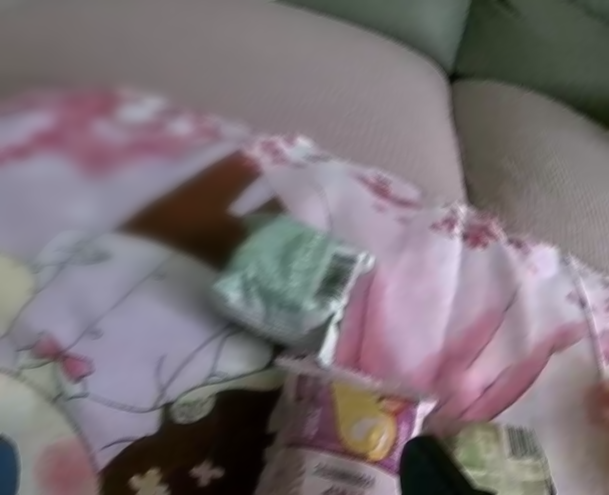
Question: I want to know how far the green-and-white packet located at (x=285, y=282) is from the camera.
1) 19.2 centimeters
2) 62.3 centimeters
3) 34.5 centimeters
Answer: 1

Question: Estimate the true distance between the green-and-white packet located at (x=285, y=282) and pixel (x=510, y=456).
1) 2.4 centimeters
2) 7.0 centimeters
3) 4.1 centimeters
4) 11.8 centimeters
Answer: 4

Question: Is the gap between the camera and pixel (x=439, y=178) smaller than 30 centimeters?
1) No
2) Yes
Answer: 1

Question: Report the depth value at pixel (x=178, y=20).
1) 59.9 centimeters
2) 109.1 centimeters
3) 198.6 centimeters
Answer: 1

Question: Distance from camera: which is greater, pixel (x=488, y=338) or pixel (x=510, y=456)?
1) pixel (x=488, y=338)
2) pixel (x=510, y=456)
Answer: 1

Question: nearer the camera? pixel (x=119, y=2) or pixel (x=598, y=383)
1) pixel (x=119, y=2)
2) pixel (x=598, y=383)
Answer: 2

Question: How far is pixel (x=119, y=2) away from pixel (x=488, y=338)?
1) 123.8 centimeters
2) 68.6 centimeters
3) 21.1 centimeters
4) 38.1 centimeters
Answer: 2

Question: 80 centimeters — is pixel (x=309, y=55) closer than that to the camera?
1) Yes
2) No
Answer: 1

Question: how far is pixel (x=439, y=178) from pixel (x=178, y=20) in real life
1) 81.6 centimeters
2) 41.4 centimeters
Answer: 2

